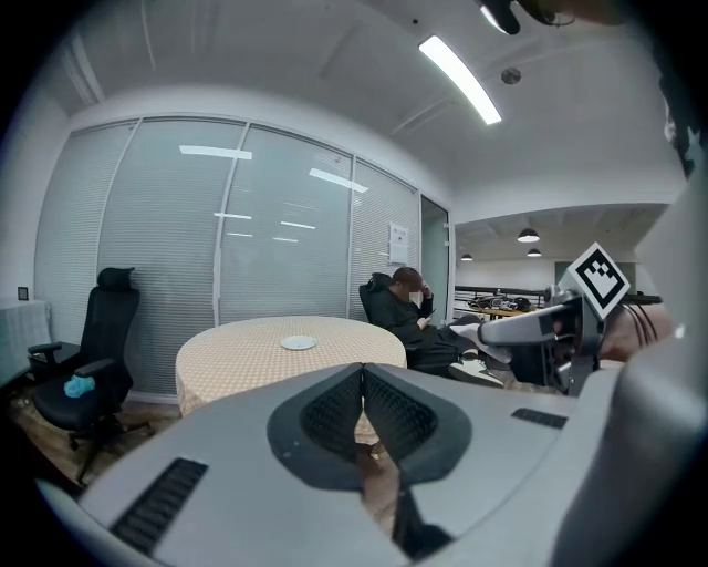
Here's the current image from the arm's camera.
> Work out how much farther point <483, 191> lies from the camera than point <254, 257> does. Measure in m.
By about 1.07 m.
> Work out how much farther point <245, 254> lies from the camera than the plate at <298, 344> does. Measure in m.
By about 0.44 m.
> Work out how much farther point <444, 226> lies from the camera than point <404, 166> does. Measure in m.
By about 0.71 m.
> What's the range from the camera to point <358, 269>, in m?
Close to 1.64 m.
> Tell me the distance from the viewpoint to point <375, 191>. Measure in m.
1.72 m from the camera.
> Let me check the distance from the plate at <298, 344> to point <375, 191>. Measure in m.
~1.74 m
